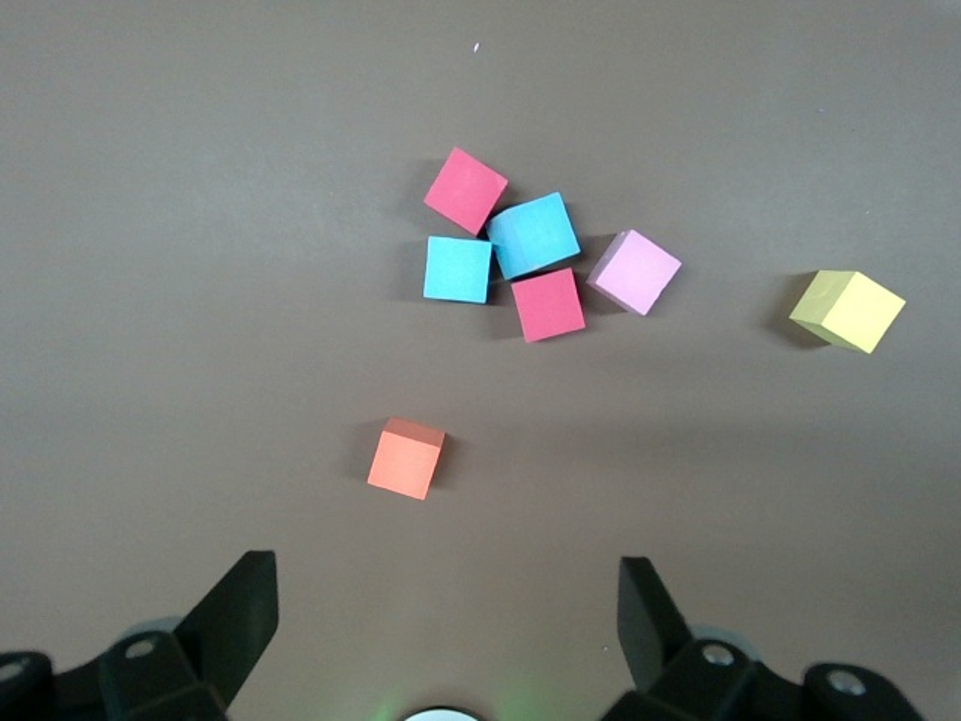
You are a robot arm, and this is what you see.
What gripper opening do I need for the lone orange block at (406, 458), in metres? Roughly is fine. Just about 0.06 metres.
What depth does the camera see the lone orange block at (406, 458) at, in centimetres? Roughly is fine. 60 centimetres, roughly.
